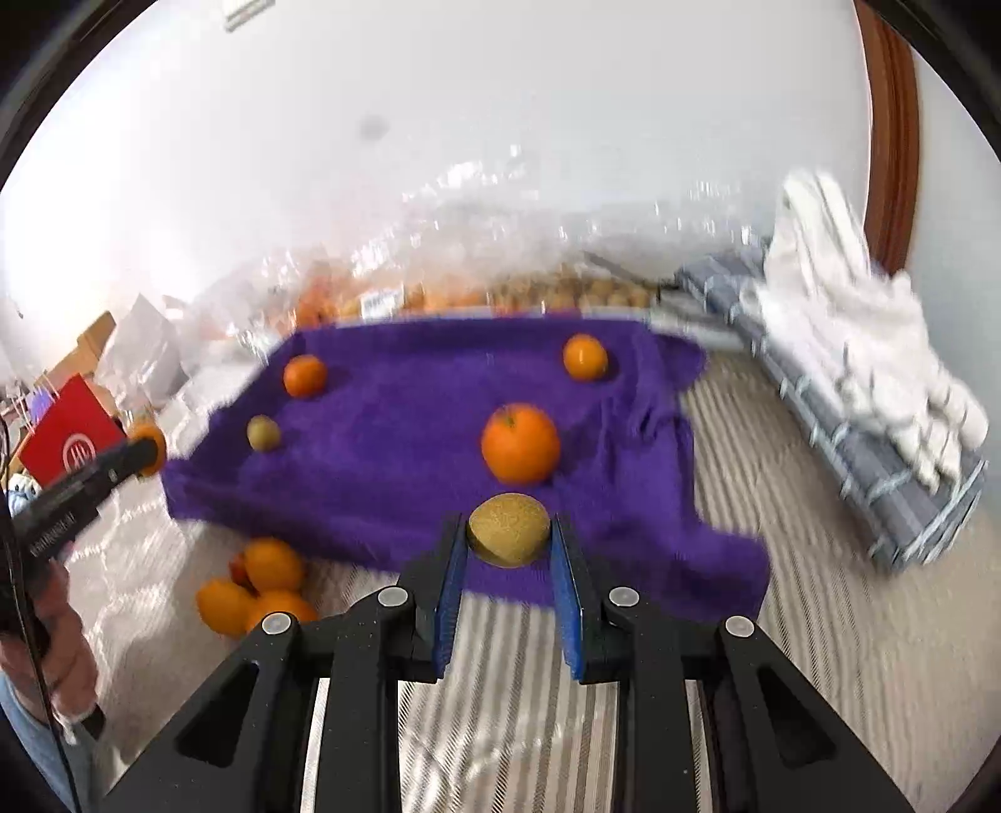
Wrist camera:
Query: Any idea how wide the yellow-brown fruit located at (508, 529) is in millimetres?
Result: 24
Query: Which one is closer up, the small greenish fruit located at (263, 433) or the yellow-brown fruit located at (508, 529)?
Result: yellow-brown fruit
Query: How far is the purple towel from me, looking through this camera in millimetres?
Result: 237
